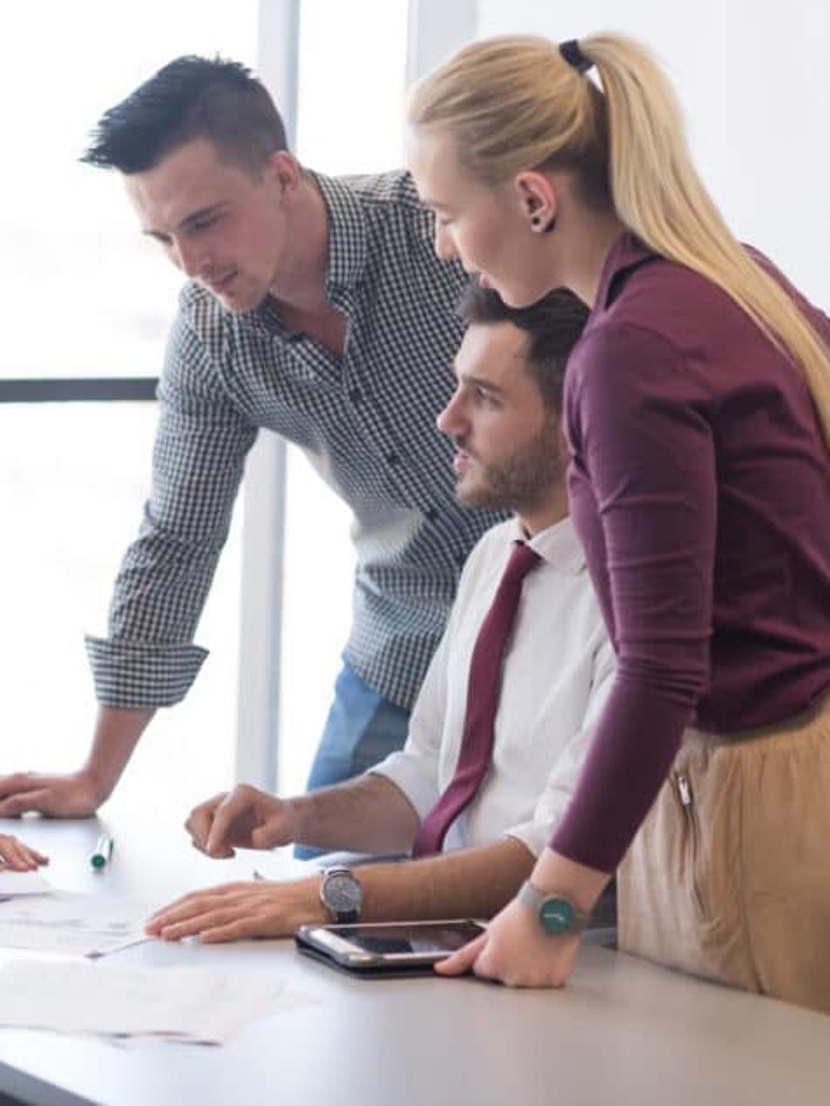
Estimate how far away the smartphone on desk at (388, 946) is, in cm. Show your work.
Edges: (293, 938), (481, 933)
Physical size ≈ 18.9 cm
Apparent size = √((481 − 293)² + (938 − 933)²) = 188 px
Focal length ≈ 4090 px
Distance = focal length × physical size ÷ apparent size = 4090 × 18.9 ÷ 188 = 411.2 cm
